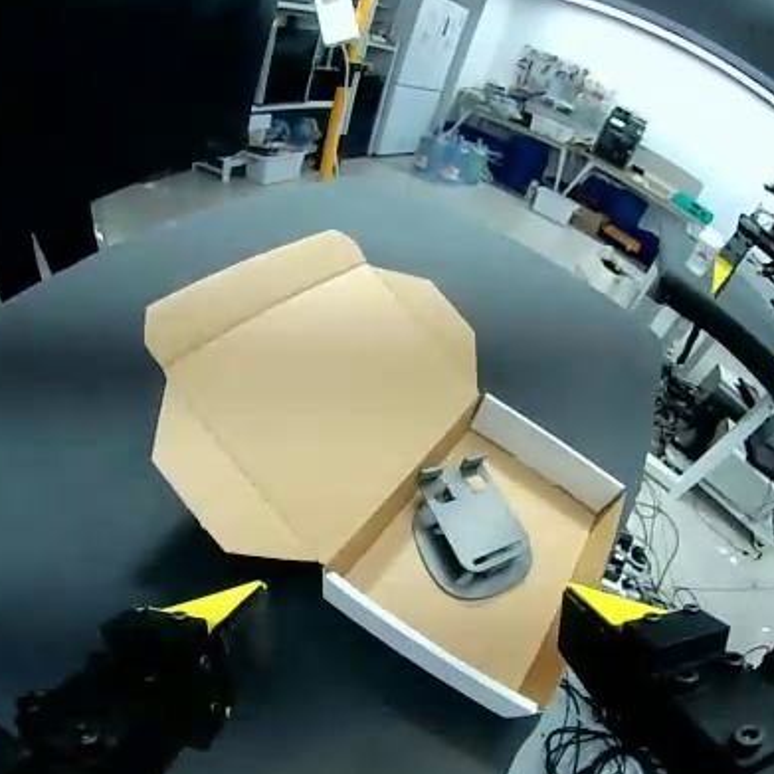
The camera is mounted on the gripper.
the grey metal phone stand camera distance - 0.269 m
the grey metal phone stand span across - 0.070 m
